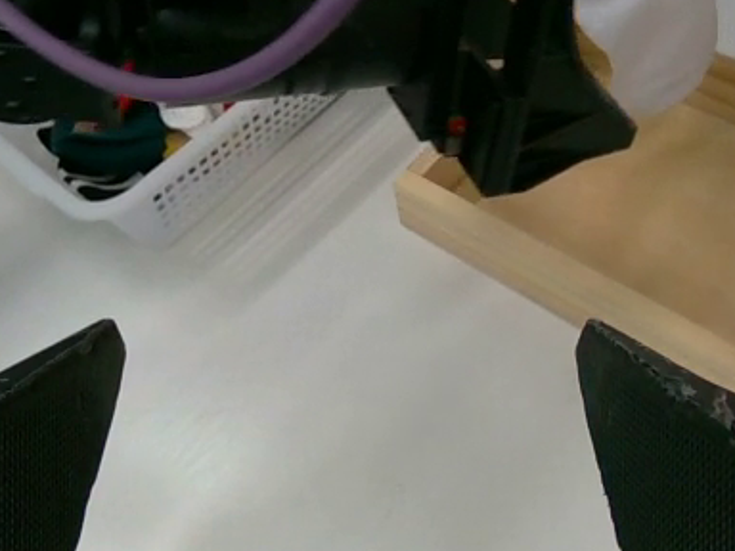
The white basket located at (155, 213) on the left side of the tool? yes
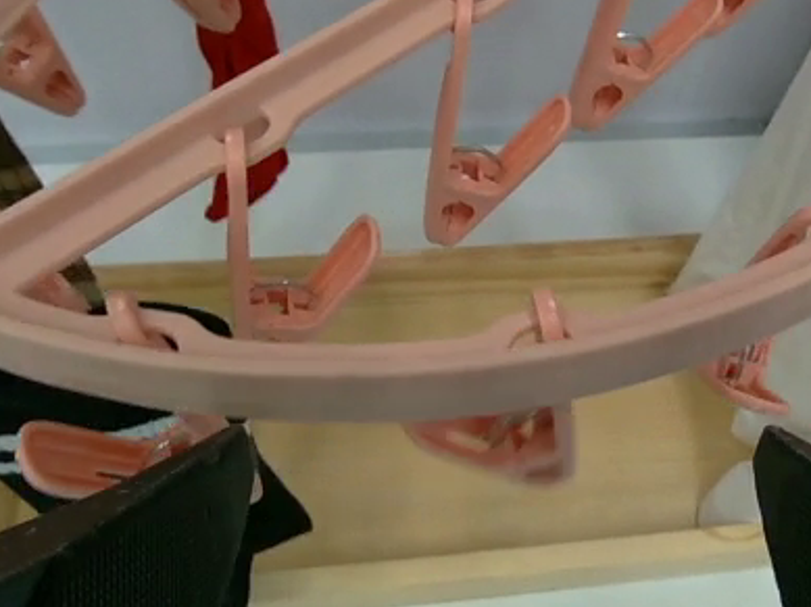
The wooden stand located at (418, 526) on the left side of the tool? yes
